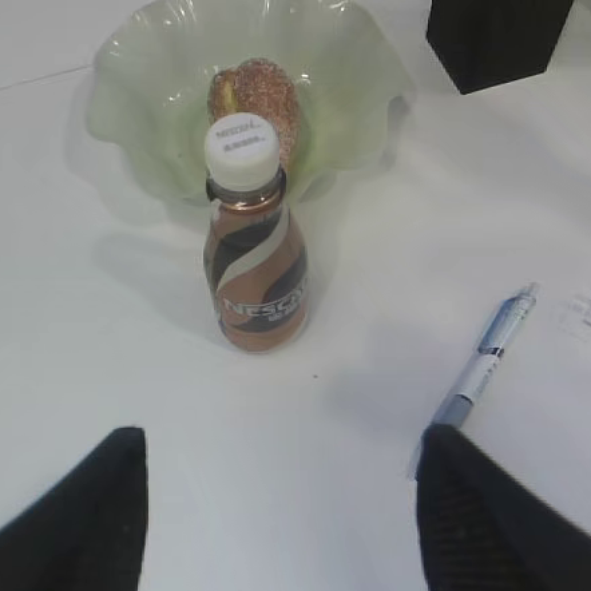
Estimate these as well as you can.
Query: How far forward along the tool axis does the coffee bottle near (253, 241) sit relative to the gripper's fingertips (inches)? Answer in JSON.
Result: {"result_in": 7.9}
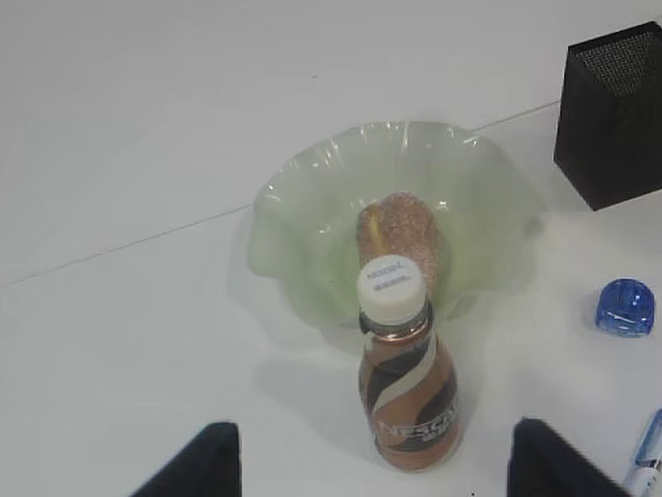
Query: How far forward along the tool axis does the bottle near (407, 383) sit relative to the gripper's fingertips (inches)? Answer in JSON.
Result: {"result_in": 7.8}
